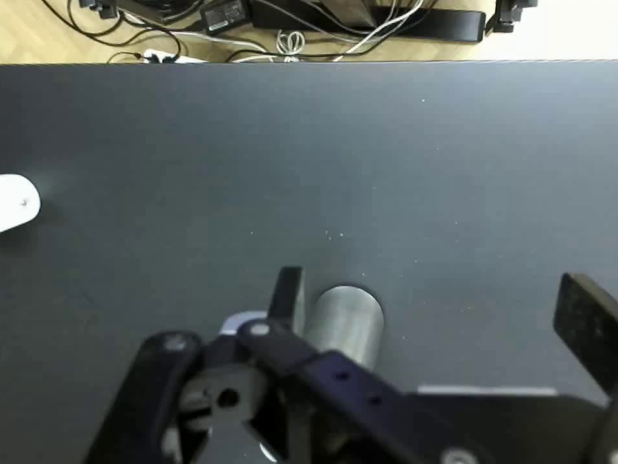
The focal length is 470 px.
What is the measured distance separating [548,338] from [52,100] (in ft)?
2.34

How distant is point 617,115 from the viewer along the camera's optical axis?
0.50m

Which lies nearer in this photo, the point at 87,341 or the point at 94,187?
the point at 94,187

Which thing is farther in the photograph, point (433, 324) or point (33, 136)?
point (33, 136)

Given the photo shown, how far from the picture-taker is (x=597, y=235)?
536mm

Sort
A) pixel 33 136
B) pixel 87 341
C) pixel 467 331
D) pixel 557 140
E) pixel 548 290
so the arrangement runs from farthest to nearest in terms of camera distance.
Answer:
pixel 87 341 → pixel 33 136 → pixel 467 331 → pixel 548 290 → pixel 557 140

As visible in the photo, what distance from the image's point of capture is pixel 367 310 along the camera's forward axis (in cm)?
57.6

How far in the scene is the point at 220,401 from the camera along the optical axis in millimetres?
115

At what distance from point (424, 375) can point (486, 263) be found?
0.18 m

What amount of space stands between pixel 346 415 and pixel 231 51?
1.62 m

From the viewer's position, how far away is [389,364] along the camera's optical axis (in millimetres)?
641

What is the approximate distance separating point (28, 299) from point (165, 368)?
2.481ft

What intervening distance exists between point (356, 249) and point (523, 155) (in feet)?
0.75

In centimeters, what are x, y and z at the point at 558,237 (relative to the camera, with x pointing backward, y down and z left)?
(-54.7, 0.7, -30.0)

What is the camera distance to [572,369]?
0.58 meters

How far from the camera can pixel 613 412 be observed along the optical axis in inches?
3.01

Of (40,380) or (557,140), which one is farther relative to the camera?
(40,380)

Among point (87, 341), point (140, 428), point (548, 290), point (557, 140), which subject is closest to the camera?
point (140, 428)

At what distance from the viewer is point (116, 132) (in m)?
0.64

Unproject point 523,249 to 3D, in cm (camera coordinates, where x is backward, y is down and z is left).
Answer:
(-56.0, 2.1, -26.2)

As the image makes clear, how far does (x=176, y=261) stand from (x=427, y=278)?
1.131 ft

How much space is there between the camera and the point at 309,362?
0.10 metres

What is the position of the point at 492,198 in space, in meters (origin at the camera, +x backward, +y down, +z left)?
(-0.553, -0.040, -0.220)
